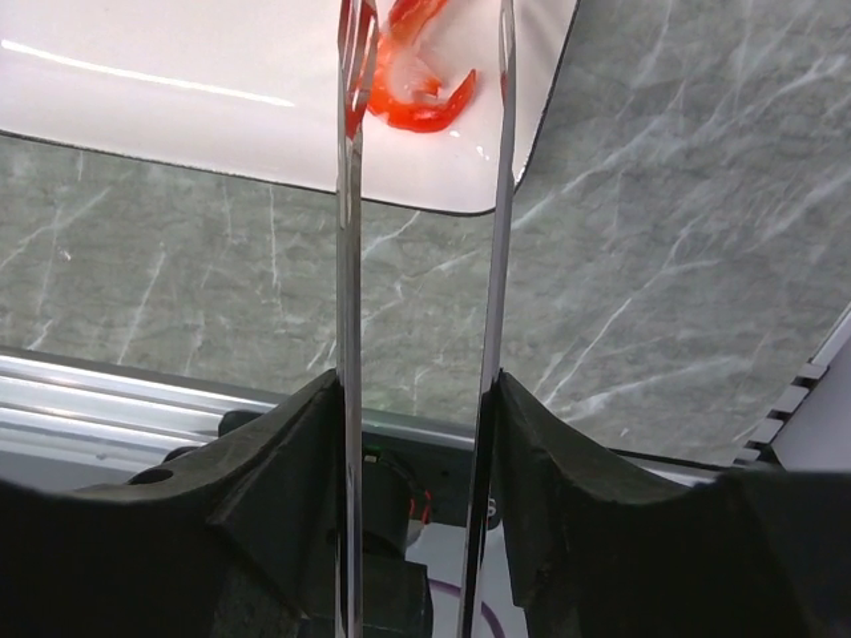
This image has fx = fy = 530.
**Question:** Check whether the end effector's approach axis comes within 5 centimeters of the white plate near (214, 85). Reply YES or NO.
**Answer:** NO

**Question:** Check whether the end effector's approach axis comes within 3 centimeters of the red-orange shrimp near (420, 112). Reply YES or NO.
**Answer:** YES

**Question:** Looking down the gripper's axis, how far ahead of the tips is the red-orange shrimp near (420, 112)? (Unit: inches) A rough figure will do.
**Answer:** 5 inches

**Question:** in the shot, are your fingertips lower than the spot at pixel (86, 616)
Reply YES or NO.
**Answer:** NO

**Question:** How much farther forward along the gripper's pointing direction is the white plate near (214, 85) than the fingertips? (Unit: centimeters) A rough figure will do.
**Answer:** 13 centimeters

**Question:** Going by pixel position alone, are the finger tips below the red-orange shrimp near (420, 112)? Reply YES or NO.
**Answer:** YES

